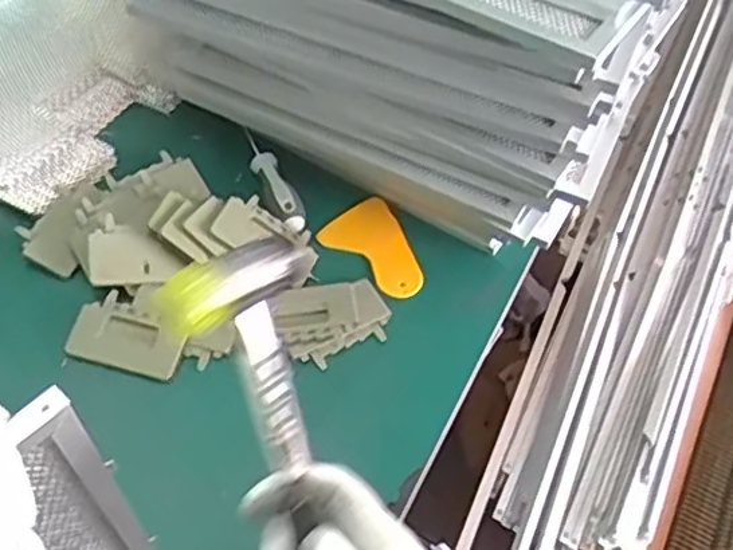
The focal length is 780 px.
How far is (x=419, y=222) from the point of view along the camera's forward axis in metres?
0.674

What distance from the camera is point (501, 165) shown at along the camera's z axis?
1.782ft

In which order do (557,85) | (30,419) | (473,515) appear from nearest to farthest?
1. (30,419)
2. (557,85)
3. (473,515)

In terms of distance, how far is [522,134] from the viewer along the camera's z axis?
20.74 inches

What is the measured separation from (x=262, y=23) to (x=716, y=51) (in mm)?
1060

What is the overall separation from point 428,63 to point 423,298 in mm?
200

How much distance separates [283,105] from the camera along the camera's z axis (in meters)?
0.631

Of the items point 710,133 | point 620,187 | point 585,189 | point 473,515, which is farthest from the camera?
point 710,133

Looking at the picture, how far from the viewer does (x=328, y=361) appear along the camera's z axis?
0.594 metres

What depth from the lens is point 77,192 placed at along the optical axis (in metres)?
0.662

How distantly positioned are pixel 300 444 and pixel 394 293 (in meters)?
0.312

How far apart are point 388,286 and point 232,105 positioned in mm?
204

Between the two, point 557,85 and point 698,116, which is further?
point 698,116

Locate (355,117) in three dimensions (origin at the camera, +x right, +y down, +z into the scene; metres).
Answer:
(-0.009, -0.121, 0.597)

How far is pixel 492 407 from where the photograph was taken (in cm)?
117.0

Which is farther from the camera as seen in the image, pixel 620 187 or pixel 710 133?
pixel 710 133

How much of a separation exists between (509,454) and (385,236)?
26.2 cm

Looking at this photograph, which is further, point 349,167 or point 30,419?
point 349,167

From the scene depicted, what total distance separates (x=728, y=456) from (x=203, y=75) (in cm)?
82.8

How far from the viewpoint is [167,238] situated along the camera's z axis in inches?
23.81

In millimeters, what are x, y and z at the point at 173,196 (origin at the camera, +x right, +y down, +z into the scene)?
(-155, -63, 631)

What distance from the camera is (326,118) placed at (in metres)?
0.617

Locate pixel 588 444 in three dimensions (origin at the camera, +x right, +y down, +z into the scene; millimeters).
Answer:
(221, 169, 776)
